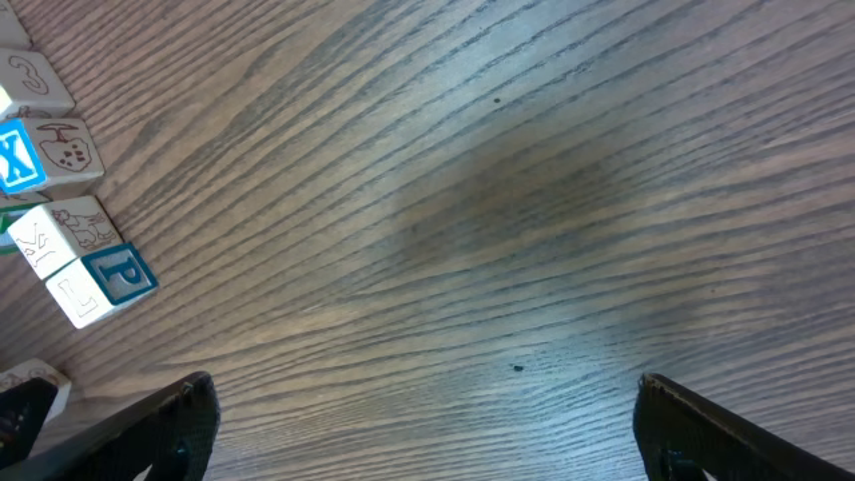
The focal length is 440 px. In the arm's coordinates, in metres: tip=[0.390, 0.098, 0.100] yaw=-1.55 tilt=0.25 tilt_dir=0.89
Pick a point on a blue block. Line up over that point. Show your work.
Blue block: at (22, 171)
Spot straight below the gripper: (471, 255)
Gap right in the image ≈ -0.209 m
Gap up in the image ≈ 0.036 m
Image right, in the arm's axes = (cos(yaw), sin(yaw)) = (cos(-1.55), sin(-1.55)) = (0.021, -1.000)
Image up, in the arm's axes = (-sin(yaw), cos(yaw)) = (1.000, 0.021)
Move = gap right × image right + gap up × image up = -0.209 × (0.021, -1.000) + 0.036 × (1.000, 0.021) = (0.032, 0.210) m
Target = tip + move = (0.390, 0.098) + (0.032, 0.210) = (0.422, 0.308) m
Length of the move = √(0.032² + 0.210²) = 0.212 m
Lined up before moving (within 0.02 m)? 0.212 ≥ 0.02, so no
